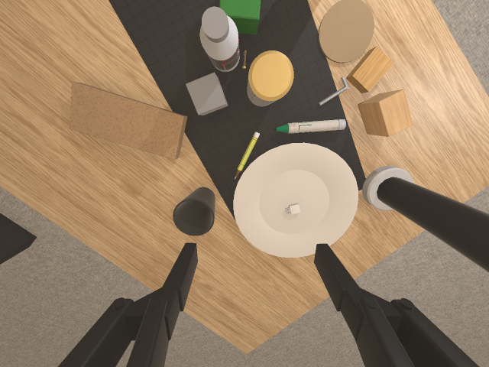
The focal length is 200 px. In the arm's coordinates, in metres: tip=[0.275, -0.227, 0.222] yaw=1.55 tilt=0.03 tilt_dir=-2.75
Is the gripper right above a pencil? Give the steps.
Pencil: pixel (247, 153)
Spot straight below the gripper: (248, 160)
Offset right in the image ≈ -0.002 m
Offset up in the image ≈ 0.017 m
Image right, in the arm's axes = (cos(yaw), sin(yaw)) = (cos(1.55), sin(1.55)) = (0.021, 1.000)
Image up, in the arm's axes = (-sin(yaw), cos(yaw)) = (-1.000, 0.021)
Move = offset right · image right + offset up · image up = -0.002 · (0.021, 1.000) + 0.017 · (-1.000, 0.021) = (-0.017, -0.002) m
Goal = tip + move = (0.275, -0.227) + (-0.017, -0.002) = (0.258, -0.229) m
Length of the move = √((-0.017)² + (-0.002)²) = 0.017 m
Lined up (within 0.02 m)? 0.017 < 0.02, so yes
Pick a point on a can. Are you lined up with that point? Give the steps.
Can: pixel (269, 78)
Spot straight below the gripper: (248, 160)
Offset right in the image ≈ 0.019 m
Offset up in the image ≈ 0.124 m
Image right, in the arm's axes = (cos(yaw), sin(yaw)) = (cos(1.55), sin(1.55)) = (0.021, 1.000)
Image up, in the arm's axes = (-sin(yaw), cos(yaw)) = (-1.000, 0.021)
Move = offset right · image right + offset up · image up = 0.019 · (0.021, 1.000) + 0.124 · (-1.000, 0.021) = (-0.124, 0.022) m
Goal = tip + move = (0.275, -0.227) + (-0.124, 0.022) = (0.151, -0.205) m
Length of the move = √((-0.124)² + 0.022²) = 0.126 m
Lined up (within 0.02 m)? 0.126 ≥ 0.02, so no
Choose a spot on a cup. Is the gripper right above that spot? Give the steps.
Cup: pixel (195, 212)
Spot straight below the gripper: (248, 160)
Offset right in the image ≈ -0.103 m
Offset up in the image ≈ -0.101 m
Image right, in the arm's axes = (cos(yaw), sin(yaw)) = (cos(1.55), sin(1.55)) = (0.021, 1.000)
Image up, in the arm's axes = (-sin(yaw), cos(yaw)) = (-1.000, 0.021)
Move = offset right · image right + offset up · image up = -0.103 · (0.021, 1.000) + (-0.101) · (-1.000, 0.021) = (0.099, -0.105) m
Goal = tip + move = (0.275, -0.227) + (0.099, -0.105) = (0.374, -0.332) m
Length of the move = √(0.099² + (-0.105)²) = 0.144 m
Lined up (within 0.02 m)? 0.144 ≥ 0.02, so no
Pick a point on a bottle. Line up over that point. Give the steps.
Bottle: pixel (220, 39)
Spot straight below the gripper: (248, 160)
Offset right in the image ≈ -0.037 m
Offset up in the image ≈ 0.167 m
Image right, in the arm's axes = (cos(yaw), sin(yaw)) = (cos(1.55), sin(1.55)) = (0.021, 1.000)
Image up, in the arm's axes = (-sin(yaw), cos(yaw)) = (-1.000, 0.021)
Move = offset right · image right + offset up · image up = -0.037 · (0.021, 1.000) + 0.167 · (-1.000, 0.021) = (-0.168, -0.033) m
Goal = tip + move = (0.275, -0.227) + (-0.168, -0.033) = (0.107, -0.260) m
Length of the move = √((-0.168)² + (-0.033)²) = 0.171 m
Lined up to begin with (within 0.02 m)? 0.171 ≥ 0.02, so no
